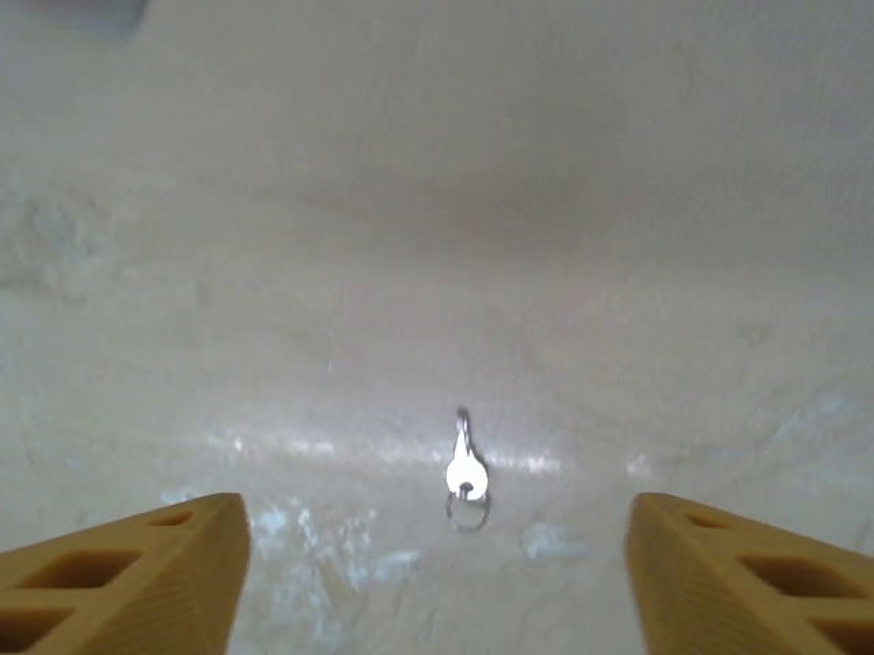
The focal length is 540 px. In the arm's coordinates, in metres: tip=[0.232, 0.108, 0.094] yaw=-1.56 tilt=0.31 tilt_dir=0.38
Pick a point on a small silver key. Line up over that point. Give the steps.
Small silver key: at (464, 466)
Spot straight below the gripper: (469, 383)
Gap right in the image ≈ -0.001 m
Gap up in the image ≈ -0.029 m
Image right, in the arm's axes = (cos(yaw), sin(yaw)) = (cos(-1.56), sin(-1.56)) = (0.011, -1.000)
Image up, in the arm's axes = (-sin(yaw), cos(yaw)) = (1.000, 0.011)
Move = gap right × image right + gap up × image up = -0.001 × (0.011, -1.000) + (-0.029) × (1.000, 0.011) = (-0.029, 0.001) m
Target = tip + move = (0.232, 0.108) + (-0.029, 0.001) = (0.203, 0.109) m
Distance to move = √((-0.029)² + 0.001²) = 0.029 m
Lined up to begin with (within 0.02 m)? 0.029 ≥ 0.02, so no
